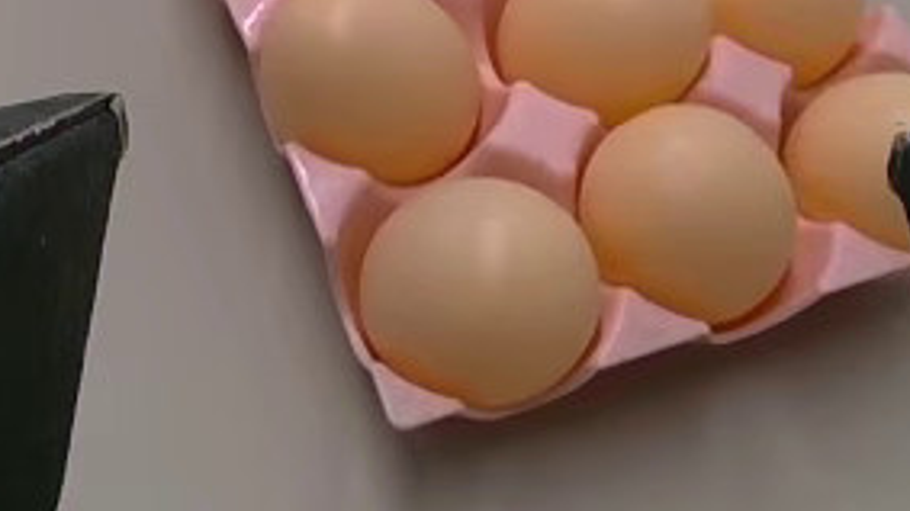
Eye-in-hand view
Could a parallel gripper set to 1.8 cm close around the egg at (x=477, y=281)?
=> no
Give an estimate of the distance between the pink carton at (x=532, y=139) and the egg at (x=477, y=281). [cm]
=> ~4.0 cm
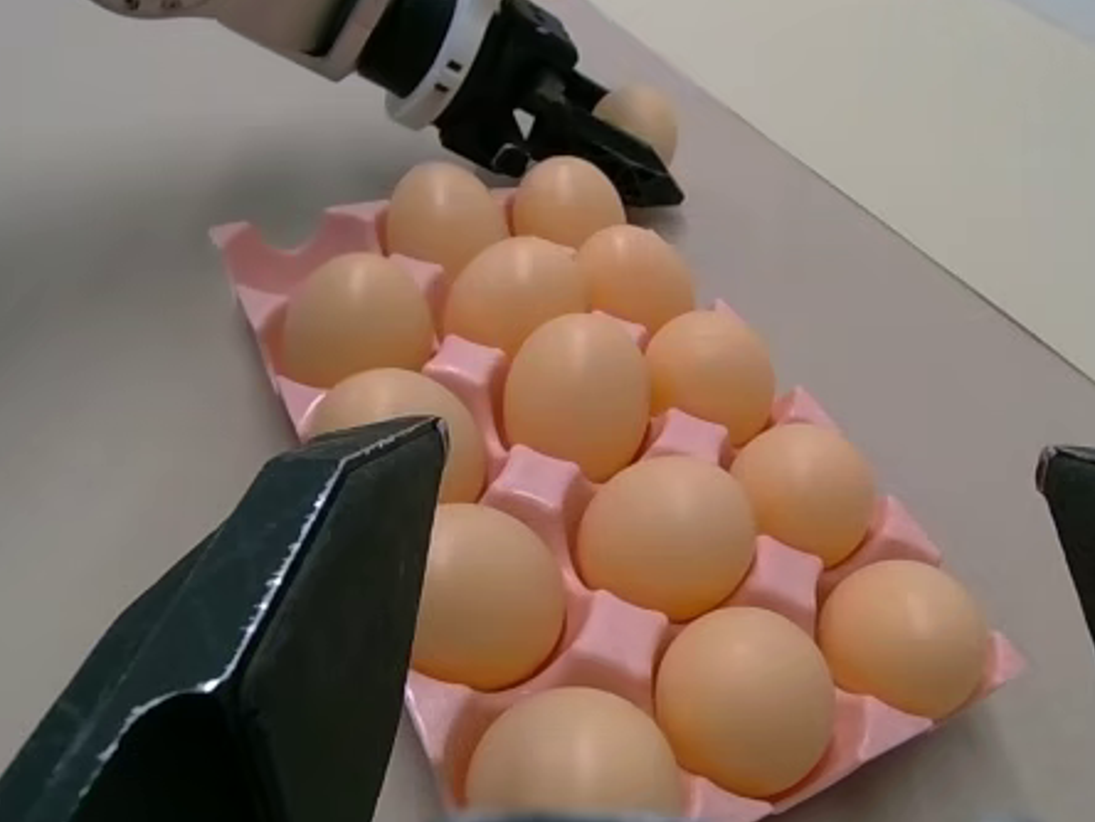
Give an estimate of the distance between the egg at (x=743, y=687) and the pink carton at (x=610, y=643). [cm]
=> ~3.2 cm
